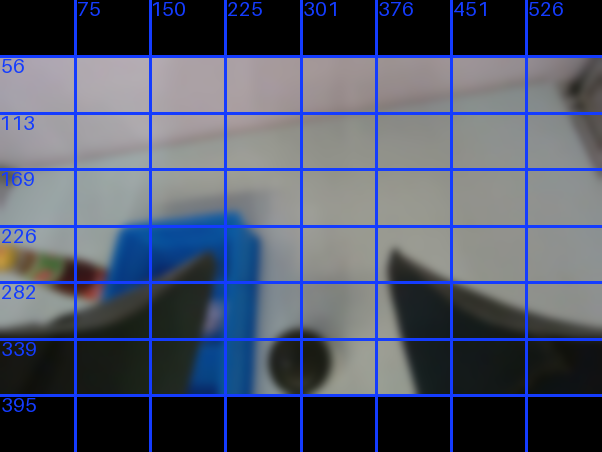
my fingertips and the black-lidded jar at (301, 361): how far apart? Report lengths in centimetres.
18.6 cm
